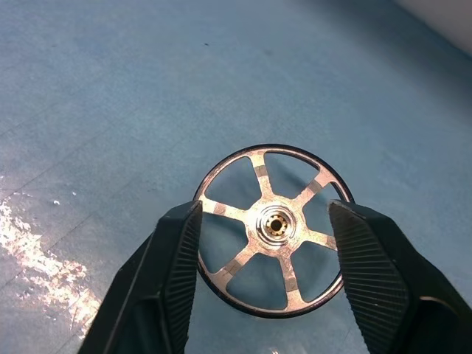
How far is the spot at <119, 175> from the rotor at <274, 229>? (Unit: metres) 0.097 m.
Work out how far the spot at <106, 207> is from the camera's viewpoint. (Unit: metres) 0.160 m.
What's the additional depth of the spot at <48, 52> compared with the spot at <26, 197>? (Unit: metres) 0.041 m.
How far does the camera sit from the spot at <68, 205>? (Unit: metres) 0.156 m.
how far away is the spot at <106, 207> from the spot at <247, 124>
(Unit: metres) 0.104 m.
